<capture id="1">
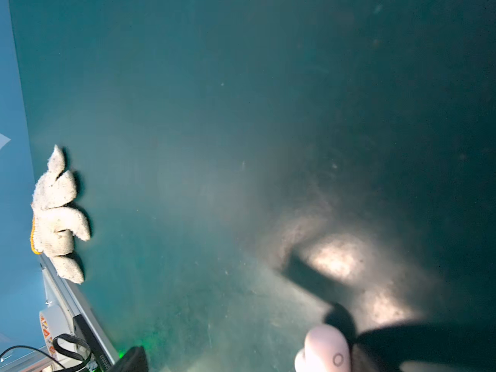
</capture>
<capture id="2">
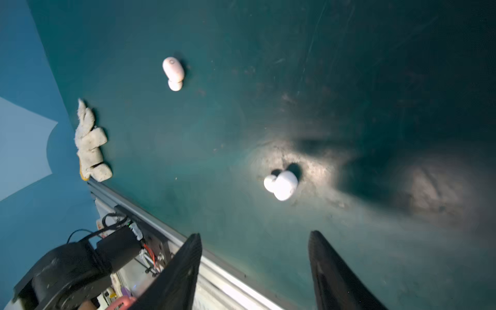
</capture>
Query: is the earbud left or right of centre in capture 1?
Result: right
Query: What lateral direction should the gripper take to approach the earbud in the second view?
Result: left
